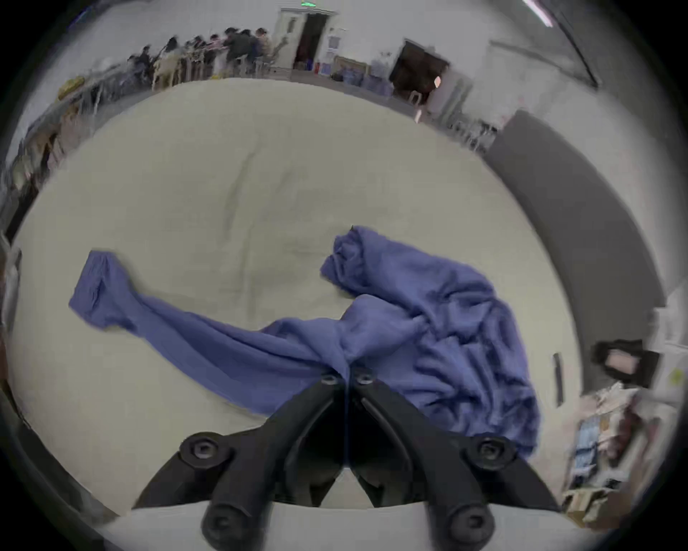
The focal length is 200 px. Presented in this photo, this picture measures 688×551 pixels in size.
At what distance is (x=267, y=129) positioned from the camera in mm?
352

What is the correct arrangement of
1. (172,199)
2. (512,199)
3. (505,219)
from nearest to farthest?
(172,199) < (505,219) < (512,199)

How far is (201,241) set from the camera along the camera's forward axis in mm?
193

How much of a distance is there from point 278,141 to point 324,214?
22.0 centimetres

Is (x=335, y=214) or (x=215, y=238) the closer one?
(x=215, y=238)

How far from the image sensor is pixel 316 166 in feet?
1.076

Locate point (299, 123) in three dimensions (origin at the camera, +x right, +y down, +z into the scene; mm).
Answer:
(-112, -378, 407)

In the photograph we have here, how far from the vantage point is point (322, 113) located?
50.0 cm

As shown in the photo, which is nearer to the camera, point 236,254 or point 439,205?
point 236,254

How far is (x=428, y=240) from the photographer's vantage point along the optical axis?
1.104ft

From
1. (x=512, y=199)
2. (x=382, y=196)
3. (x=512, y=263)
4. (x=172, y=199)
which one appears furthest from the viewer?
(x=512, y=199)

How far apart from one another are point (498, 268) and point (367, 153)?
0.424 metres

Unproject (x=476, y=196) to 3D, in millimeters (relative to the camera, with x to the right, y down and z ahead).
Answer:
(474, -288, 599)

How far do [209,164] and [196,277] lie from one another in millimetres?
207

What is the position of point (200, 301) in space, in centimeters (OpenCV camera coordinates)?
(-14.0, 2.5, 16.7)

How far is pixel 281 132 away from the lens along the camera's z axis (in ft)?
1.177

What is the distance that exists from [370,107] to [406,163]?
56.0 centimetres

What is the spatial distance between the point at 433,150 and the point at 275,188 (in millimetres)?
733

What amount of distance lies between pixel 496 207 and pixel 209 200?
0.936 meters

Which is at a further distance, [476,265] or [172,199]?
[476,265]

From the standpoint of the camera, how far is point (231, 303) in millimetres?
180

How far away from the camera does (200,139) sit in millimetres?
275

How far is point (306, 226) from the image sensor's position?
0.837 ft
